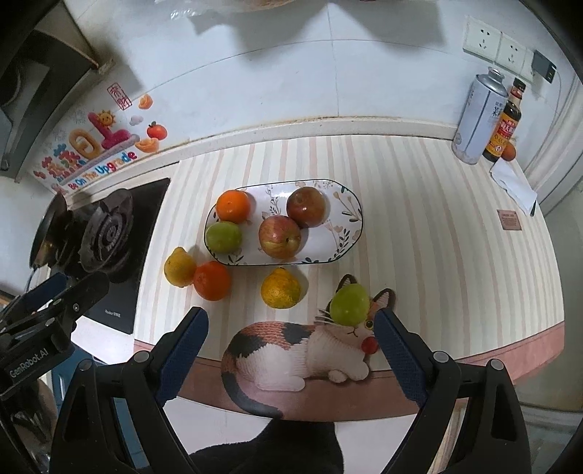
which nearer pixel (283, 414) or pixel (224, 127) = Pixel (283, 414).
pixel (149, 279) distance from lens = 41.1 cm.
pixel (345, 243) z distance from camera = 34.6 cm.
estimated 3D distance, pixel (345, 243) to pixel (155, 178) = 54.4 cm.
